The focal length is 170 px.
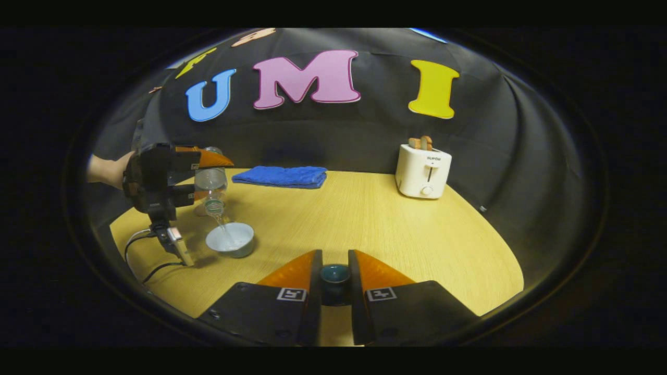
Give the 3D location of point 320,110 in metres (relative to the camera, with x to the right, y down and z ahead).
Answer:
(-0.047, -0.315, 0.504)

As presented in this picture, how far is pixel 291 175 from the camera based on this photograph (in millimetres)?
553

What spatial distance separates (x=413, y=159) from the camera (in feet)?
1.274

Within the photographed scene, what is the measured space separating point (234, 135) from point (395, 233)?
715mm

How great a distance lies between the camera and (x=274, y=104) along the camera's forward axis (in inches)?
19.60

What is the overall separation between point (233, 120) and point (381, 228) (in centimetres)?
69.9

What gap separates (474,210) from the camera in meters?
0.356

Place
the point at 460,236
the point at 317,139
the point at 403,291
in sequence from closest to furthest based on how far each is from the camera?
1. the point at 403,291
2. the point at 460,236
3. the point at 317,139

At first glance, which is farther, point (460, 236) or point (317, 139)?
point (317, 139)

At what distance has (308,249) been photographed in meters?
0.262

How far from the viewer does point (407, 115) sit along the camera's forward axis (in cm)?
46.9

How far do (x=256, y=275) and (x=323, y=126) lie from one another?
533mm

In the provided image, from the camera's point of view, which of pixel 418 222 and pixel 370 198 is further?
pixel 370 198

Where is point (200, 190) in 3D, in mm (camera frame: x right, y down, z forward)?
(-193, -2, 183)

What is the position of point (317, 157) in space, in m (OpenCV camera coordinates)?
(-0.067, -0.150, 0.620)

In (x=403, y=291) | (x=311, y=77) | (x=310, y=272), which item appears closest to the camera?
(x=403, y=291)

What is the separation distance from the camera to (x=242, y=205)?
0.396 meters

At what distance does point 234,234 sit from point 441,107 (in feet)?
2.269

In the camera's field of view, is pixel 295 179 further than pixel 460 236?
Yes

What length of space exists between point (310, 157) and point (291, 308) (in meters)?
0.610

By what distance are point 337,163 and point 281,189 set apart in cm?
24.6

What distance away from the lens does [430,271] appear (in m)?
0.198

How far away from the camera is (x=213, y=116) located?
524 millimetres
